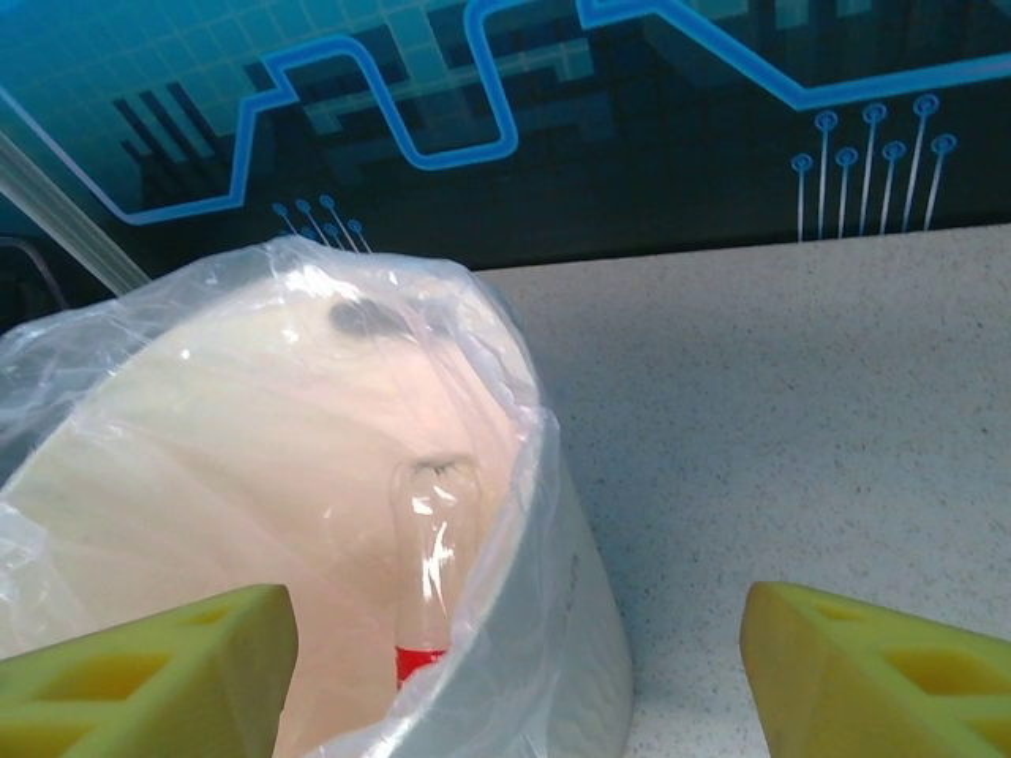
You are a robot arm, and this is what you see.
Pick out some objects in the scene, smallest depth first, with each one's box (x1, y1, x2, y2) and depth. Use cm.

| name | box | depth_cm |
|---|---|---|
| clear plastic bag | [0, 237, 577, 758] | 34.4 |
| clear plastic bottle | [390, 453, 482, 689] | 40.7 |

